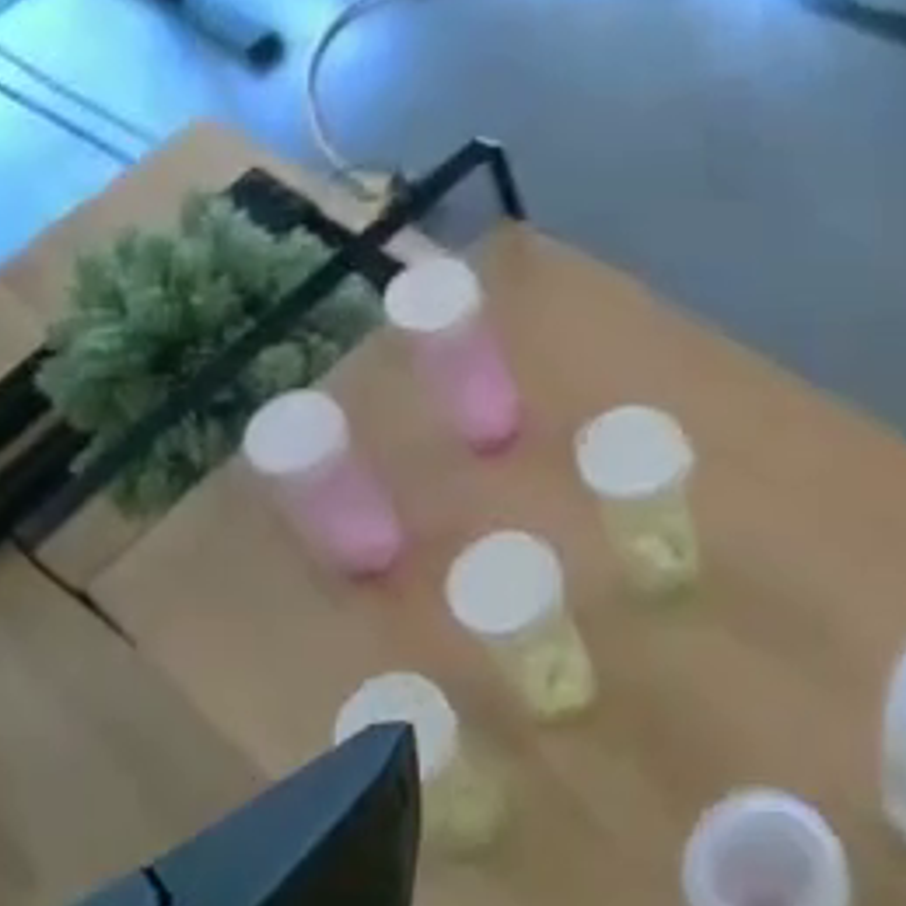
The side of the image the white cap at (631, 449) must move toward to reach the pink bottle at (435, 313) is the left.
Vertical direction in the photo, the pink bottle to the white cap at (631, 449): down.
